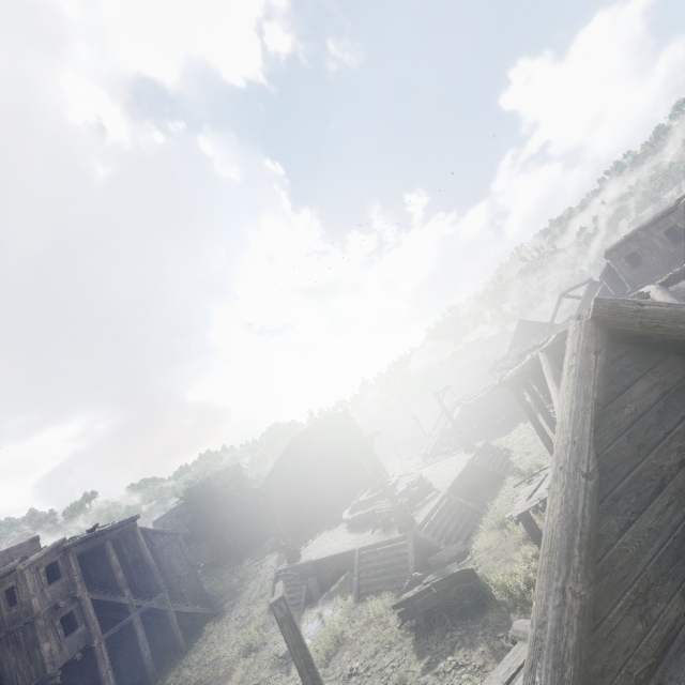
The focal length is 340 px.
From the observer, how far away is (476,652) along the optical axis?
9.45 m

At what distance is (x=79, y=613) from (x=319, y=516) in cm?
2520

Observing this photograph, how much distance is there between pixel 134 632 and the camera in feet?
74.4

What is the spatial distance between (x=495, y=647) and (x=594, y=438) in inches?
346

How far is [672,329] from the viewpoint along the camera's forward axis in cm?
418

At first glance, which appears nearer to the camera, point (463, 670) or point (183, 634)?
point (463, 670)

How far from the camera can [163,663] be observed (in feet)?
73.8

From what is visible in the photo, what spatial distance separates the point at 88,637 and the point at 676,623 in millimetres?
27036

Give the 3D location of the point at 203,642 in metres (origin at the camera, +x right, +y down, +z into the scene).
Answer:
(-8.93, 19.34, 22.06)

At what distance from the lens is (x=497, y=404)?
35625mm

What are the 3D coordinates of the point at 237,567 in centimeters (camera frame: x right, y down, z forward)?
(-1123, 2399, 3647)

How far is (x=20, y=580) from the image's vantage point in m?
18.2

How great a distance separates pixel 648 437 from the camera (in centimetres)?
432

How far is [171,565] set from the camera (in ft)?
89.9

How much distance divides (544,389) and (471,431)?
17990mm

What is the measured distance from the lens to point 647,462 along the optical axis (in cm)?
416

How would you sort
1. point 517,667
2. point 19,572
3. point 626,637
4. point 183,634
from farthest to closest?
point 183,634 → point 19,572 → point 517,667 → point 626,637

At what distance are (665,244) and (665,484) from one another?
23.1 metres

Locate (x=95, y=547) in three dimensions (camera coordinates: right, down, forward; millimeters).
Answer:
(-15633, 12988, 21703)

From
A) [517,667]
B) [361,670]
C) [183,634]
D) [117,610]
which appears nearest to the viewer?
[517,667]

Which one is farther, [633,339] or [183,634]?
[183,634]

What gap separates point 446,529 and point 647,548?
1418 cm
